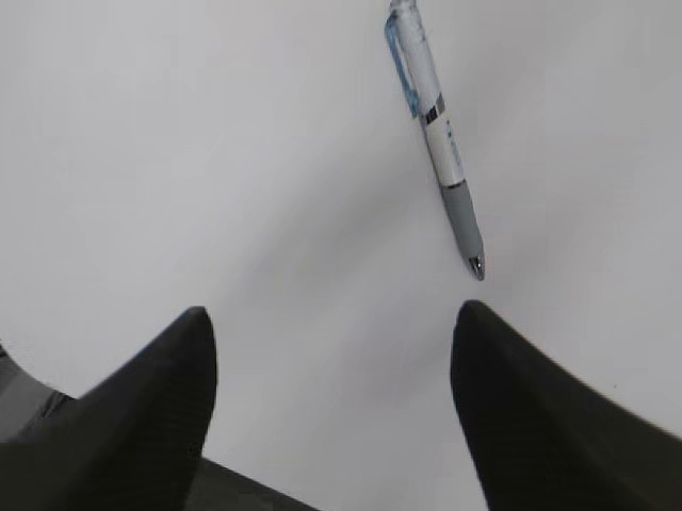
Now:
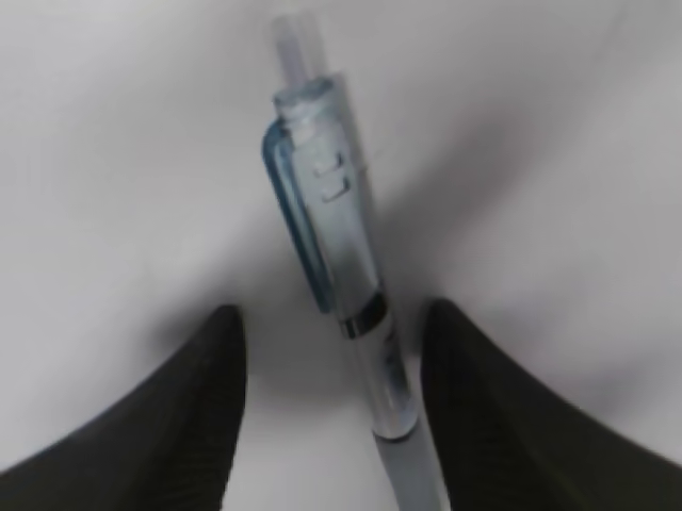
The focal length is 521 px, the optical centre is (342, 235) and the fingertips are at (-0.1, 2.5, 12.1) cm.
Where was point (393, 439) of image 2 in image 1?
[452, 186]
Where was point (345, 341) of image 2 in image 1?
[424, 130]
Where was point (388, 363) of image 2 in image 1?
[449, 136]
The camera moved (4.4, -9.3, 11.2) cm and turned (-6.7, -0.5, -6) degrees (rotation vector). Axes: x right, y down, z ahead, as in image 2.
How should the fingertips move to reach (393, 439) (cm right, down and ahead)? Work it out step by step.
Match in image 1: (452, 186)
Lens distortion: small
Corrected for the turn = (452, 186) rotated by (6.7, 0.5, 6) degrees = (466, 136)
Shift in y = 136 - 439 = -303 px
Pixels from centre = 136 - 235 = -99 px
Depth = (focal length * move down - pixels from centre * move ahead) / shift = (521 * (-9.3) - (-99) * 11.2) / (-303) = (-4845.3 - (-1108.8)) / (-303) = -3736.5 / (-303) = 12.3 cm
Right of the camera = (x - centre x) * depth / focal length = (393 - 342) * 12.3 / 521 = 1.2 cm
Down from the camera = (y - centre y) * depth / focal length = (439 - 235) * 12.3 / 521 = 4.8 cm
Offset = (right, down, depth) - fingertips = (1.2, 4.8, 12.3) - (-0.1, 2.5, 12.1) = (1.3, 2.3, 0.2) cm
Between the fingers? no
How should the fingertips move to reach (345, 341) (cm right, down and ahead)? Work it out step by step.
Match in image 1: (424, 130)
Lens distortion: small
Corrected for the turn = (424, 130) rotated by (6.7, 0.5, 6) degrees = (445, 75)
Shift in y = 75 - 341 = -266 px
Pixels from centre = 75 - 235 = -160 px
Depth = (focal length * move down - pixels from centre * move ahead) / shift = (521 * (-9.3) - (-160) * 11.2) / (-266) = (-4845.3 - (-1792)) / (-266) = -3053.3 / (-266) = 11.5 cm
Right of the camera = (x - centre x) * depth / focal length = (345 - 342) * 11.5 / 521 = 0.1 cm
Down from the camera = (y - centre y) * depth / focal length = (341 - 235) * 11.5 / 521 = 2.3 cm
Offset = (right, down, depth) - fingertips = (0.1, 2.3, 11.5) - (-0.1, 2.5, 12.1) = (0.2, -0.2, -0.6) cm
Between the fingers? yes
